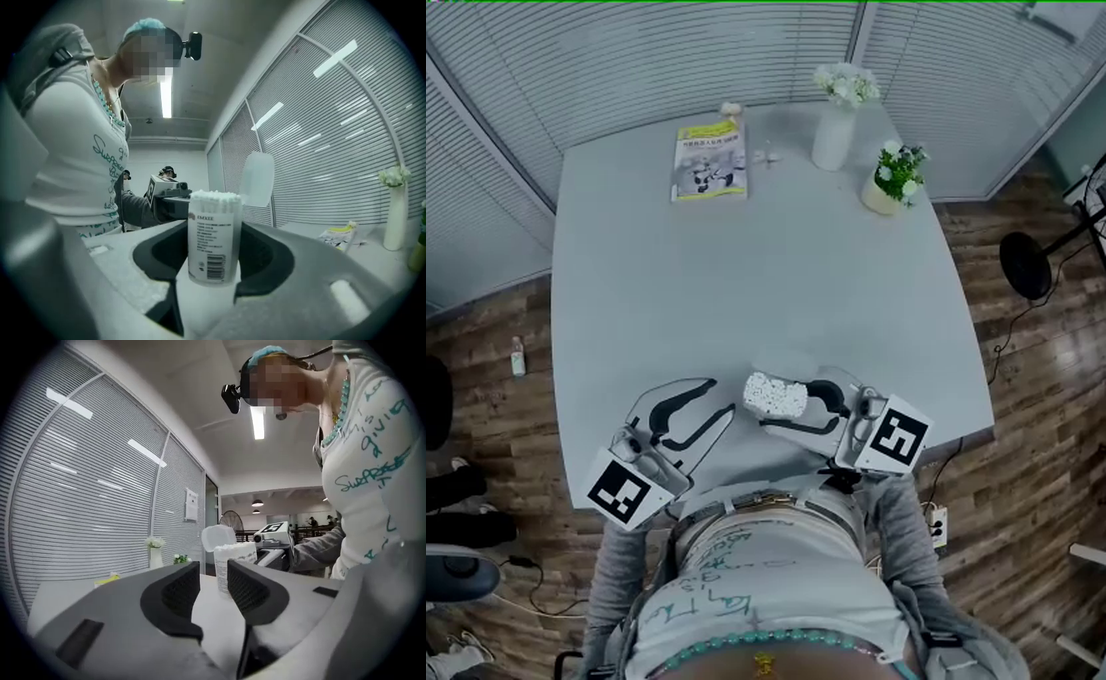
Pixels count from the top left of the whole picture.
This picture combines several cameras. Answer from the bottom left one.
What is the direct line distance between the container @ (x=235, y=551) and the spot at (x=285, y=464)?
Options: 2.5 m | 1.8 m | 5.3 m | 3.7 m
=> 3.7 m
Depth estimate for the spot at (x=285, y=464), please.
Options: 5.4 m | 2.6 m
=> 2.6 m
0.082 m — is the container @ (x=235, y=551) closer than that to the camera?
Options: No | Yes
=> No
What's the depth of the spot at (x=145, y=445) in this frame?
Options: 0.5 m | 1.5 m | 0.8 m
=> 0.8 m
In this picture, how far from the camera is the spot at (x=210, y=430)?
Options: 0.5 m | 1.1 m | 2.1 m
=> 2.1 m
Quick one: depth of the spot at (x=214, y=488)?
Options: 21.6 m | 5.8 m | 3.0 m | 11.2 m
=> 3.0 m
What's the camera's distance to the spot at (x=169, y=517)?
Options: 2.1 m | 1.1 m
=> 1.1 m
